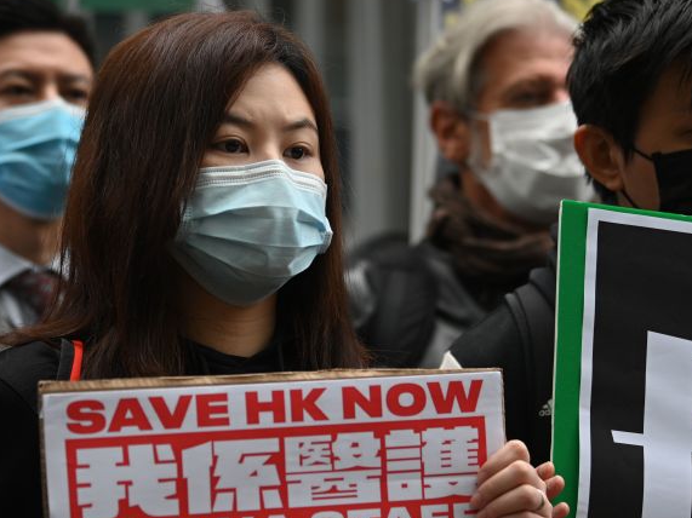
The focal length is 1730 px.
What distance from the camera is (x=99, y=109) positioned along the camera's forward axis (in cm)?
268

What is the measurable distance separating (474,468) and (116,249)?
2.04 ft

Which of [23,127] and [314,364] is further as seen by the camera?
[23,127]

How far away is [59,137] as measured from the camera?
4365mm

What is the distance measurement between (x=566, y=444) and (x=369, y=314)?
146 centimetres

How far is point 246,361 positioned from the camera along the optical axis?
106 inches

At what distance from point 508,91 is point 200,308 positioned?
1.99 m

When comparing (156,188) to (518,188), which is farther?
(518,188)

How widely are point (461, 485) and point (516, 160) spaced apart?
2039mm

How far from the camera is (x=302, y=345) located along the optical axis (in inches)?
108

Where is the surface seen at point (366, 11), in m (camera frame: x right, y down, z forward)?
(0.09, -1.04, 7.27)

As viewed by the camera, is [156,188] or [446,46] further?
[446,46]

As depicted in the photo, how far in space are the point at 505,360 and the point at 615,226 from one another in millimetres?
310

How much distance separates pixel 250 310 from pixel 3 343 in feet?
1.31

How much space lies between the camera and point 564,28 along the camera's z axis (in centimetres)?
457

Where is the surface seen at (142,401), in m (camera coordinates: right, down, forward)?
(-0.28, 0.20, 2.36)

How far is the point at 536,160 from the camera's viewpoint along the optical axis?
440cm

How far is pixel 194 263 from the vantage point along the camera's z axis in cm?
263

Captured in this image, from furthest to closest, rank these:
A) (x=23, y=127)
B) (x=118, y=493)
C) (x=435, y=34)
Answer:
(x=435, y=34) → (x=23, y=127) → (x=118, y=493)

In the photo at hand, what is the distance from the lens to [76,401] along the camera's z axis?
2.32 m

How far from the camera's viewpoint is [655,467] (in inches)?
106

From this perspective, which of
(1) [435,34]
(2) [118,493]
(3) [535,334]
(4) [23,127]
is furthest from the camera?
(1) [435,34]

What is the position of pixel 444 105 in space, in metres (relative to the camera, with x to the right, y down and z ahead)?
(0.26, -0.41, 4.60)
